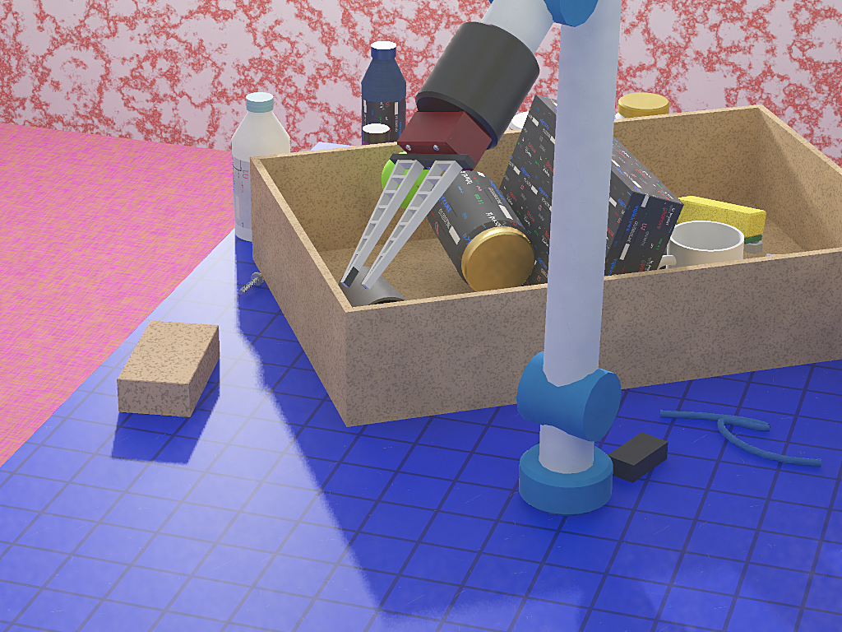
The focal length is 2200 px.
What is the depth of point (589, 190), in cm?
182.1
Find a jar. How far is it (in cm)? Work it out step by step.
Position in the image: (482, 234)
Edges: (449, 256), (514, 213)
Span in the image = √((514 - 449)² + (256 - 213)²) = 78 px
Physical span ≈ 8.0 cm
Depth = focal length × physical span / span in the image = 2200 × 8.0 / 78 = 225.6 cm
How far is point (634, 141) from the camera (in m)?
2.49
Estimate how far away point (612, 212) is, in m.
2.12
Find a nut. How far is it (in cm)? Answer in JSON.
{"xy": [753, 247], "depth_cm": 243.4}
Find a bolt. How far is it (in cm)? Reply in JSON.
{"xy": [254, 281], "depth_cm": 234.9}
